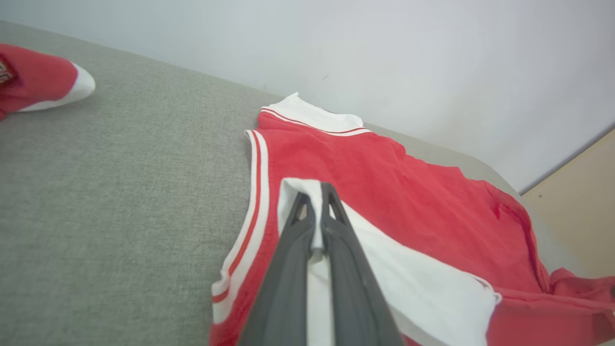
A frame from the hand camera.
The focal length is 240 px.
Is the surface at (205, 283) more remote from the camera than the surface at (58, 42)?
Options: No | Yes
No
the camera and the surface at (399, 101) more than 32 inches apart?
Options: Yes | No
No
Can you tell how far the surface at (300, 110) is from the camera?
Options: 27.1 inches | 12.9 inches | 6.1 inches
12.9 inches
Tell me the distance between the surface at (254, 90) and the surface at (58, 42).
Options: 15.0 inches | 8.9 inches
8.9 inches
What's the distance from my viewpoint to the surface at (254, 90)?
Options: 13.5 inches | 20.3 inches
13.5 inches
